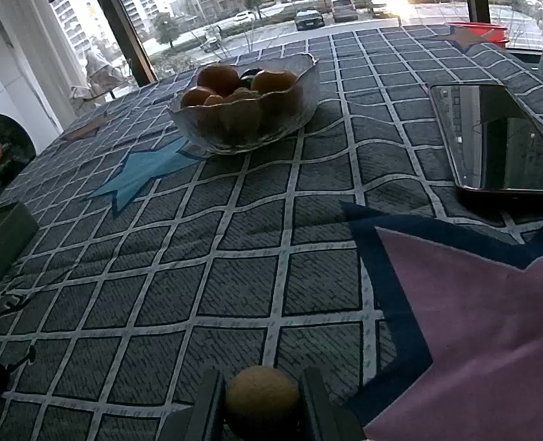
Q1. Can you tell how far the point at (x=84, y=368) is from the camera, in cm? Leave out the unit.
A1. 15.8

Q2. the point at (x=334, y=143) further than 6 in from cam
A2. Yep.

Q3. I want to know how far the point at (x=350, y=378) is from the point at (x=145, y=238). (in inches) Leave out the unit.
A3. 6.4

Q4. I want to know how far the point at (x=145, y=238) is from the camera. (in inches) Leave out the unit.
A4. 9.1

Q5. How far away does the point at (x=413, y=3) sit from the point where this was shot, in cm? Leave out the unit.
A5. 178.4

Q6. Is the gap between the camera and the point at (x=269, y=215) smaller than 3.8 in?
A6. Nope.

